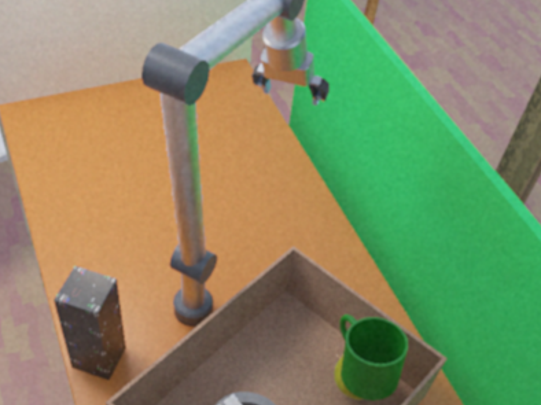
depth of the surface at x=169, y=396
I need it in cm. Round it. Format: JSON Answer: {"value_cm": 107}
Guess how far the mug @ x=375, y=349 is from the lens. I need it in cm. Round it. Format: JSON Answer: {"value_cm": 105}
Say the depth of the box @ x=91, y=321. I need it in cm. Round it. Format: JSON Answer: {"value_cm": 96}
